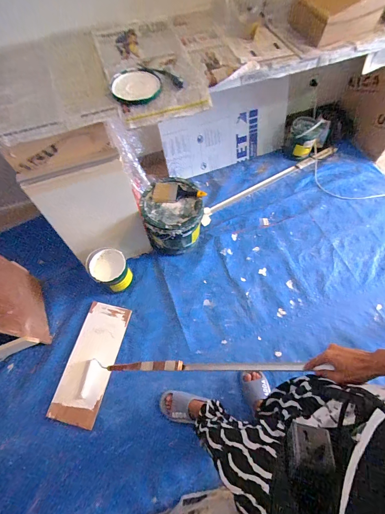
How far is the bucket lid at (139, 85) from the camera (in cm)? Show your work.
Endpoints: (110, 87), (161, 87)
Physical span ≈ 17.0 cm
Span in the image = 161 - 110 = 51 px
Focal length ≈ 270 px
Depth = focal length × physical span / span in the image = 270 × 17.0 / 51 = 90.0 cm
